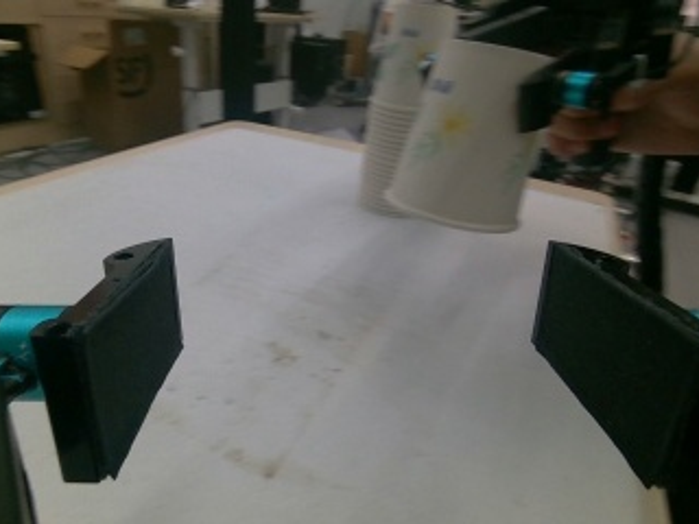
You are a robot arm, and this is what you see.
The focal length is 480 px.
From where this photo was taken, how far away is the surface at (446, 134)? In mm, please.
224 millimetres.

So how far away from us is the surface at (453, 402) in this picture? In mm, please.
246 millimetres.

Is it the case that the surface at (223, 459) is closer to the camera than the surface at (676, 335)?
Nope.

